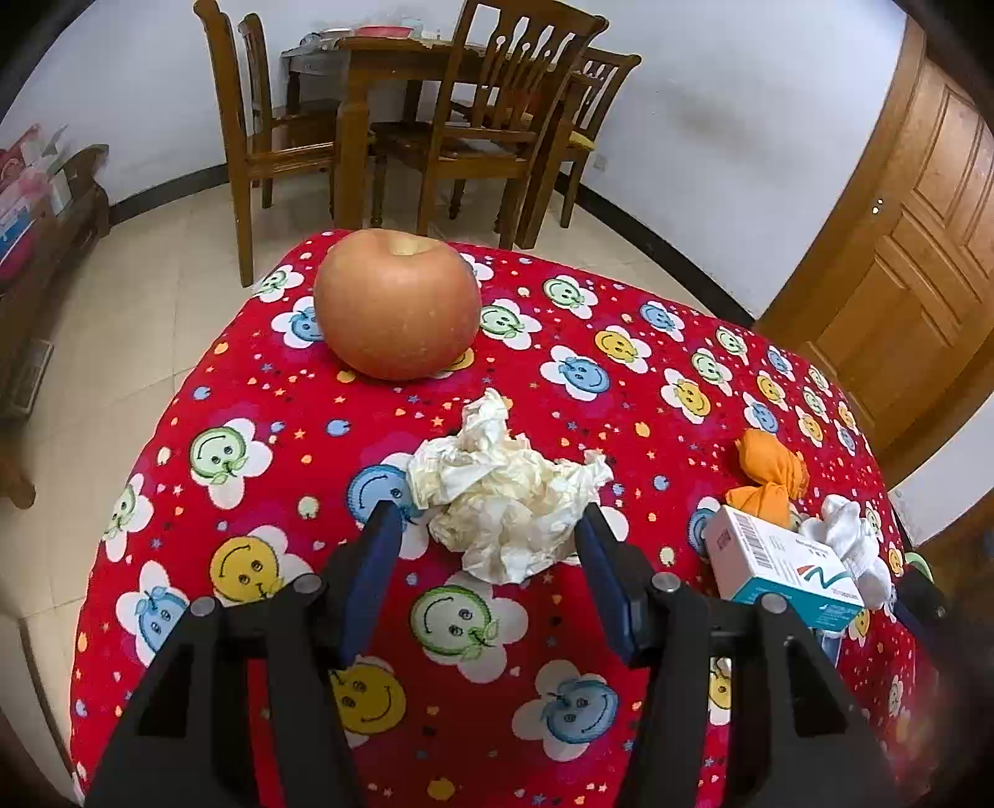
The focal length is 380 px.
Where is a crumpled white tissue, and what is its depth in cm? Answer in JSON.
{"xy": [504, 498], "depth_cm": 10.5}
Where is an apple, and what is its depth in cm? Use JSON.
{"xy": [398, 305], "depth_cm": 14.0}
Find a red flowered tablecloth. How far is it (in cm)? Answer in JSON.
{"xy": [261, 386], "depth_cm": 15.2}
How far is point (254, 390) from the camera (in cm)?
15.0
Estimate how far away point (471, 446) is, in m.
0.117
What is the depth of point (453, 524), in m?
0.112
